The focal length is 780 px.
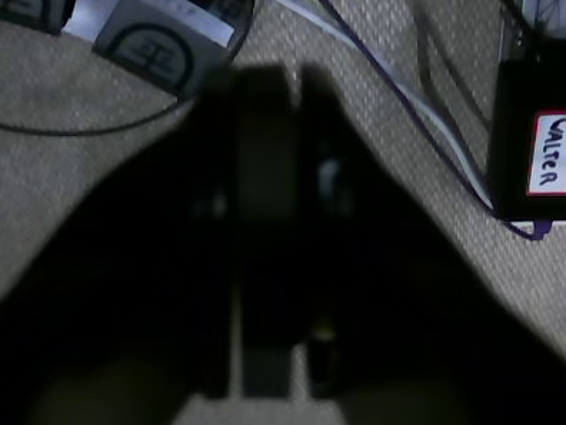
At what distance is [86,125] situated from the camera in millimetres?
806

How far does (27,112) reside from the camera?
803 millimetres

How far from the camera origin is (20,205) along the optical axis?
0.873 m

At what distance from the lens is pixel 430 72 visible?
0.803m
